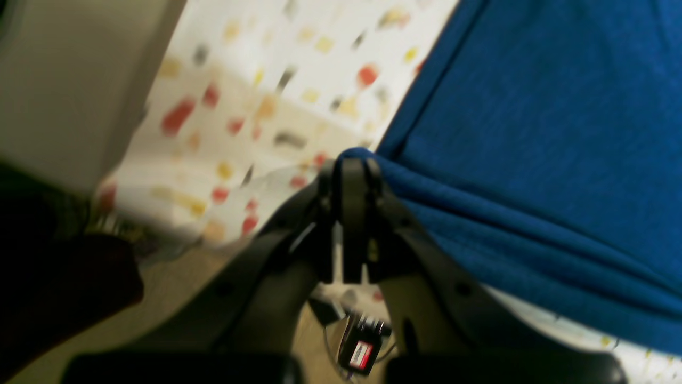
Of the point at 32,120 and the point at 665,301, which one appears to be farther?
the point at 665,301

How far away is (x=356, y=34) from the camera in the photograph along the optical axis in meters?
0.176

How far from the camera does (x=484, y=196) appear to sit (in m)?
0.193

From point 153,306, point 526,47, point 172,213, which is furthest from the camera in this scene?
point 153,306

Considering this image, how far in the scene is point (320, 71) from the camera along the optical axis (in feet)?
0.579

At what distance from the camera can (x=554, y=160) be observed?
0.197m

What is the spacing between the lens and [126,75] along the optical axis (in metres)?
0.168

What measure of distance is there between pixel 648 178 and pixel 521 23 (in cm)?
14.4

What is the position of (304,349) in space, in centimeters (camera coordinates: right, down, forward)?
(-14.6, 54.6, 102.2)

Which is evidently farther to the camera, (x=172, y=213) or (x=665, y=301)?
(x=665, y=301)

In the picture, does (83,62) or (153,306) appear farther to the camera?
(153,306)

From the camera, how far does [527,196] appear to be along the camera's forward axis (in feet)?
0.648

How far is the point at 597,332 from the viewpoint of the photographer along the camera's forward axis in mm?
207

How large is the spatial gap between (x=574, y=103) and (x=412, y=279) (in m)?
0.201

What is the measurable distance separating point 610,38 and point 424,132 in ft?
0.471

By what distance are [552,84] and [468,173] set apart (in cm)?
8.3

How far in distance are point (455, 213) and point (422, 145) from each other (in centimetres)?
4.9

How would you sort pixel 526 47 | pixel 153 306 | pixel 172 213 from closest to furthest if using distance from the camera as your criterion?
pixel 172 213
pixel 526 47
pixel 153 306

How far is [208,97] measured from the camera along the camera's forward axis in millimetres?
165

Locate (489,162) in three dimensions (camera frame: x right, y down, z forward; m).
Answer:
(0.096, -0.022, 0.193)

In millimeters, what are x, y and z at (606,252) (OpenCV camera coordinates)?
(185, 40, 203)

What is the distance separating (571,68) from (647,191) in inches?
4.19

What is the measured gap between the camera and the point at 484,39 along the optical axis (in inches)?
7.26
